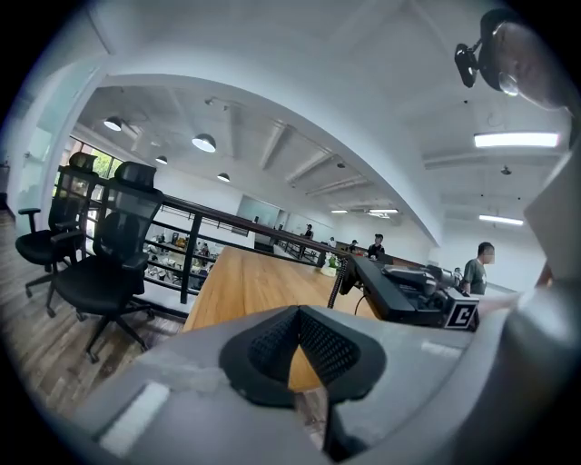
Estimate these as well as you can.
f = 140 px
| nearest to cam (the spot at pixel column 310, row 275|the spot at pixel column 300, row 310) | the spot at pixel column 300, row 310 |
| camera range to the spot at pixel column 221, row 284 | 50.3 cm |
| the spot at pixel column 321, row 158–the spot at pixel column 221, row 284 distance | 427.9 cm |
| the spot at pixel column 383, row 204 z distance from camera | 484.1 cm |
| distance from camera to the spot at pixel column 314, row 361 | 8.1 cm |
